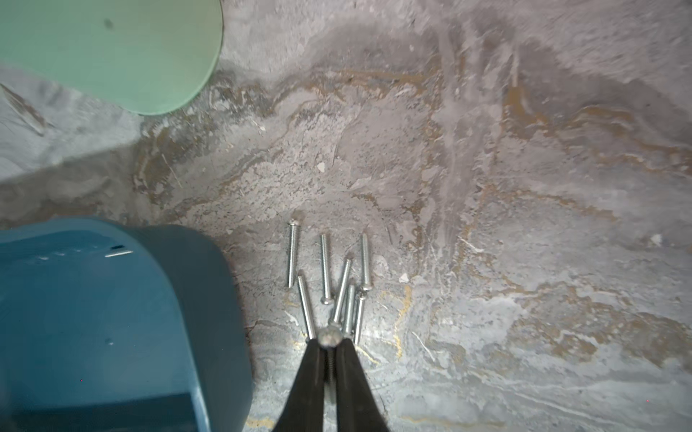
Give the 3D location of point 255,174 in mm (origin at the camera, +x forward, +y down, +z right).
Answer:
(165, -25, -53)

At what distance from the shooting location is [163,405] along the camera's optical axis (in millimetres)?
181

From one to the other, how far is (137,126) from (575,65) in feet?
0.924

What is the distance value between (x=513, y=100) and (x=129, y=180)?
0.260 metres

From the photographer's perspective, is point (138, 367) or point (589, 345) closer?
point (589, 345)

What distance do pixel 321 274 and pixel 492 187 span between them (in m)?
0.120

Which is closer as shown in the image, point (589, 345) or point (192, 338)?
point (192, 338)

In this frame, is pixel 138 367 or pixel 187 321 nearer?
pixel 187 321

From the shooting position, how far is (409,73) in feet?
0.491

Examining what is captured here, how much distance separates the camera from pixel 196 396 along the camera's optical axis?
106 millimetres

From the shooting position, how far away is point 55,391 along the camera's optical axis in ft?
0.625

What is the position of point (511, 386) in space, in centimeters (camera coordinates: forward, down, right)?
(15.5, 10.3, 11.5)

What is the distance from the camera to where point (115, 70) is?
0.123m

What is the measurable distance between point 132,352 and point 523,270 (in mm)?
277

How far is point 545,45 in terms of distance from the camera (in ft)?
0.460

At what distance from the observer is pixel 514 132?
145 mm

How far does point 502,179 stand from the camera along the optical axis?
147mm

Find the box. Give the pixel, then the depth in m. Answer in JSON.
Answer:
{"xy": [108, 310], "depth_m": 0.181}
